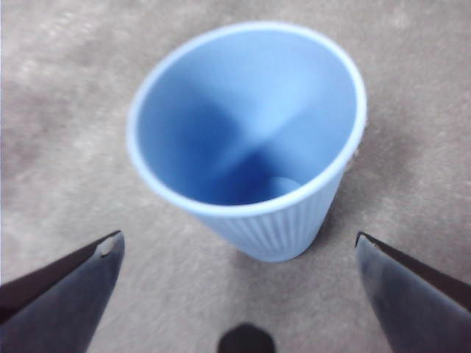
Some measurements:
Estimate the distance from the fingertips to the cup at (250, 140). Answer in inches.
2.4
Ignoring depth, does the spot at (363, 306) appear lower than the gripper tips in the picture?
yes
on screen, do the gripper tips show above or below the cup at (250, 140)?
below
